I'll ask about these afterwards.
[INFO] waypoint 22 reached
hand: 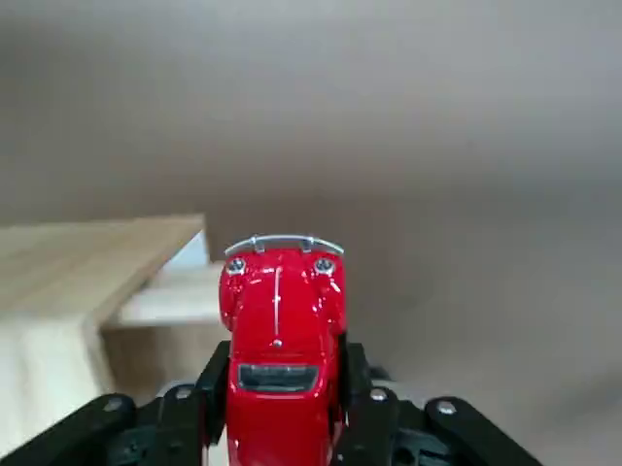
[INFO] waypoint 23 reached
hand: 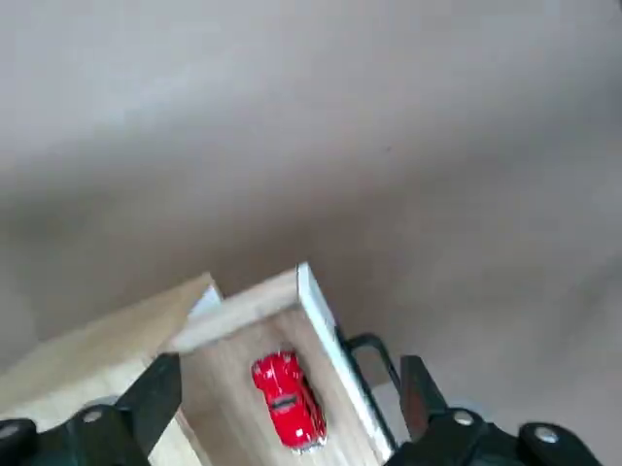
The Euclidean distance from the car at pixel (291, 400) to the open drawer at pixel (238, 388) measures 0.060 meters.
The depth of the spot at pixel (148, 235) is 0.470 meters.
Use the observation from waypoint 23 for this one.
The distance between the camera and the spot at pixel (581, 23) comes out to 0.421 meters.
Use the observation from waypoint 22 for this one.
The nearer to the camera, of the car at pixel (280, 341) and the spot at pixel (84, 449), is the spot at pixel (84, 449).
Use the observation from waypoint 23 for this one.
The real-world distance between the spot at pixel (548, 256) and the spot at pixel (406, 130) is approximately 0.246 meters.
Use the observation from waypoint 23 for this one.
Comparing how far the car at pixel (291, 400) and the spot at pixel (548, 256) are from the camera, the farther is the spot at pixel (548, 256).
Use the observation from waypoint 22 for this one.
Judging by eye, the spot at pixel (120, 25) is 0.330 meters from the camera.
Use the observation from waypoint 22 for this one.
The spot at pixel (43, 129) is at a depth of 0.359 meters.
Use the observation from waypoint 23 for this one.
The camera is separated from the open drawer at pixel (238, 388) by 0.383 meters.
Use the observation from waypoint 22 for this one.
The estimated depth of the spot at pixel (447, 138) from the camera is 0.351 meters.
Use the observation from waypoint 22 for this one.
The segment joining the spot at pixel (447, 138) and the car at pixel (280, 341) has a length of 0.294 meters.
